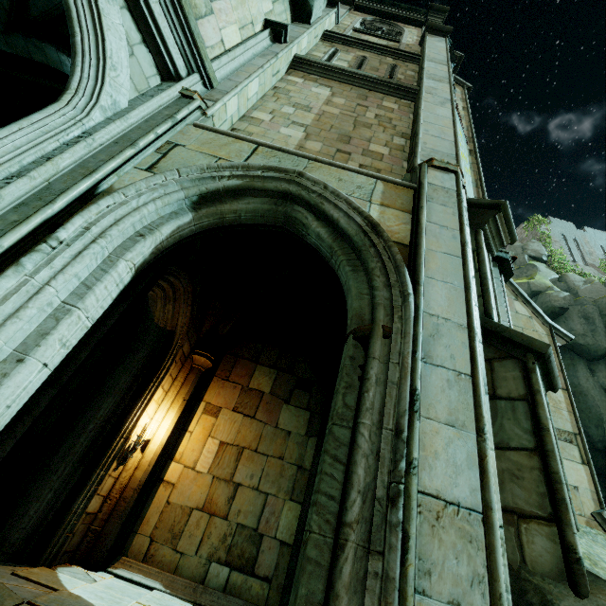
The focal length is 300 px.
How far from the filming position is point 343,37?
33.8 ft

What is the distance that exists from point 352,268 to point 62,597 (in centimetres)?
557

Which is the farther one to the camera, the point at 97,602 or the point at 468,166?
the point at 468,166

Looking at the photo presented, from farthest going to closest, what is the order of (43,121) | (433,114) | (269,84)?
(269,84), (433,114), (43,121)

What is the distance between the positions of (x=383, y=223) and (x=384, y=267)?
31.6 inches

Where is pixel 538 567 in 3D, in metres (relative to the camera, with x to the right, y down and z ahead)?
(1.66, 1.86, 2.13)

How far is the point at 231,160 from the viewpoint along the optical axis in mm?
4129

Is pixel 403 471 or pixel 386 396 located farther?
pixel 386 396

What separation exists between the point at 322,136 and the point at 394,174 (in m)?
1.69

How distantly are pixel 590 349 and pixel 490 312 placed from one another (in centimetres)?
1883

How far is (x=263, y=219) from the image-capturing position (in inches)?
161

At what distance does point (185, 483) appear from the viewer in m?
6.96

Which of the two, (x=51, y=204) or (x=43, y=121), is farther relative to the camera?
(x=43, y=121)

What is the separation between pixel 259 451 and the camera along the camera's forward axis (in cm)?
757

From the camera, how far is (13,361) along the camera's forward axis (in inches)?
92.1

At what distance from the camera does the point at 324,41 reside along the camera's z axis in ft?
33.6

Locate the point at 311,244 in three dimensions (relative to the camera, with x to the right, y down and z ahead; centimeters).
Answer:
(11, -82, 427)

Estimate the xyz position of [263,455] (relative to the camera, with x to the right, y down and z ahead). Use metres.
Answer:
(-0.98, 3.80, 7.52)

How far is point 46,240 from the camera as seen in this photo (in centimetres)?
269

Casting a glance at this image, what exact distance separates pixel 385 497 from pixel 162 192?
367 centimetres

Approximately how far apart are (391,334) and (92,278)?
9.38 ft

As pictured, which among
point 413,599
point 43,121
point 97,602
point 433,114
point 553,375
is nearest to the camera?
point 413,599

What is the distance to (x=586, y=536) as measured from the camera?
2.48 meters
